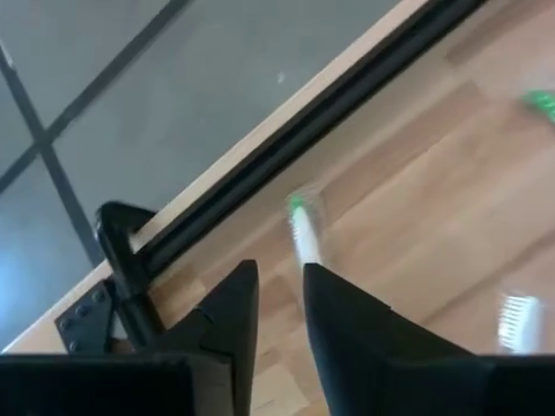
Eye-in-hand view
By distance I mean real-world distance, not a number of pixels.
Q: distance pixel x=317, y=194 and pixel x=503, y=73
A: ~13.8cm
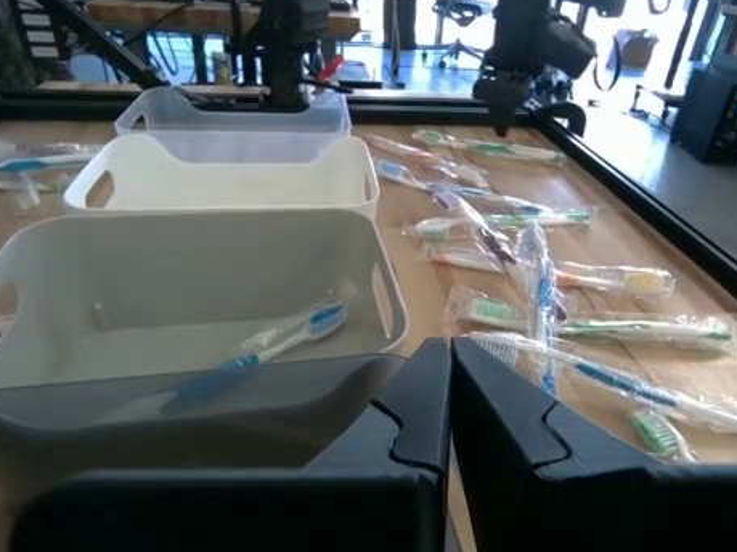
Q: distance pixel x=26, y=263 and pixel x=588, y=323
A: ~34.6cm
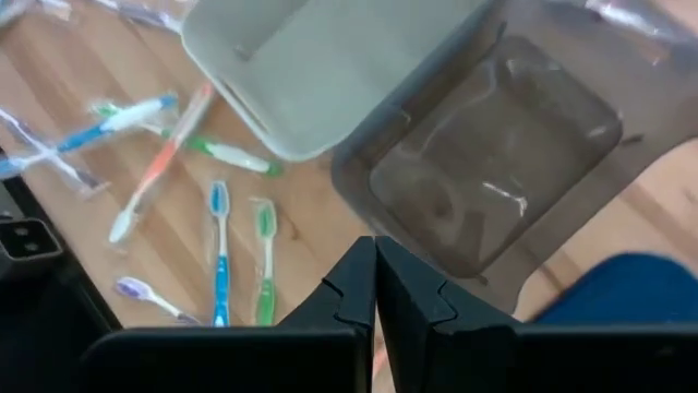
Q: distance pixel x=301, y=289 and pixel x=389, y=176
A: ~11.8cm
